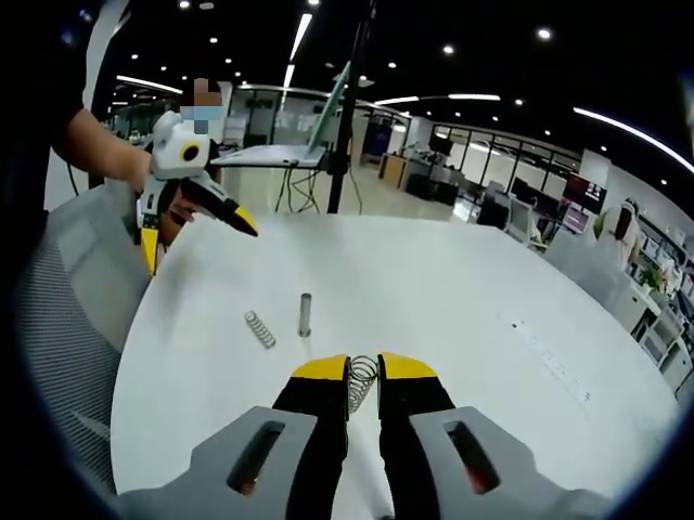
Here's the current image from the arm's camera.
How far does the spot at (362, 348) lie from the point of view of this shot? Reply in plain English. About 0.26 metres from the camera.
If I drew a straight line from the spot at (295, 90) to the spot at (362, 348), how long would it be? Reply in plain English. Roughly 6.05 metres.
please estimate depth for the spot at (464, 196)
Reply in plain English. 5.24 metres, roughly.
